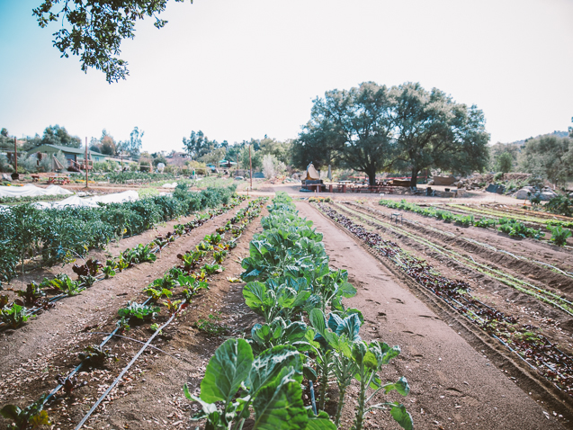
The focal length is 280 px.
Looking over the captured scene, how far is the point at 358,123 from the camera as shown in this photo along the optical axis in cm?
3382

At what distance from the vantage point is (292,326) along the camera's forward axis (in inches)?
86.7

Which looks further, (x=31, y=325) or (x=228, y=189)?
(x=228, y=189)

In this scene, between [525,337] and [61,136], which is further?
[61,136]

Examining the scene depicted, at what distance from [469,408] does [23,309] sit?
552 centimetres

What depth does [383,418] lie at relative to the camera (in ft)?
8.52

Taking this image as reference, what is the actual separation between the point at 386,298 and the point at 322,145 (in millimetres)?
30757

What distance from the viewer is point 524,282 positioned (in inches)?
235

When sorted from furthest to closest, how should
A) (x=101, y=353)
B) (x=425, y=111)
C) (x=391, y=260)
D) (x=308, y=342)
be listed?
(x=425, y=111) → (x=391, y=260) → (x=101, y=353) → (x=308, y=342)

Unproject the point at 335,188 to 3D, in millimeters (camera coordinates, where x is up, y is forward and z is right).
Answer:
(3309, 35182, 6077)

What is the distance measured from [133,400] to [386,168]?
37.9m

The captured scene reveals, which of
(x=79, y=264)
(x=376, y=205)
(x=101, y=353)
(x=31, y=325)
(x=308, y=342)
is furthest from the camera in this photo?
(x=376, y=205)

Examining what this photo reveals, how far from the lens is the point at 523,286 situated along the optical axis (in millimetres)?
5861

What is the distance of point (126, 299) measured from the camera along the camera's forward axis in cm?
500

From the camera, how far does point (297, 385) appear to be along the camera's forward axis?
1186 mm

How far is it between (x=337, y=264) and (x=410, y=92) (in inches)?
1267

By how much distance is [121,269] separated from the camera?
602 centimetres

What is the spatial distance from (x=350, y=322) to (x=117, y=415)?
6.80ft

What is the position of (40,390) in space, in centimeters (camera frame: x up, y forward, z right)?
(-161, 257, -226)

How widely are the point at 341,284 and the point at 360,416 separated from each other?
147cm

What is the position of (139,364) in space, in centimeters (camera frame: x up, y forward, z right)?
(-160, 301, -157)

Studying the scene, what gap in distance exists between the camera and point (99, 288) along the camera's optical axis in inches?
204
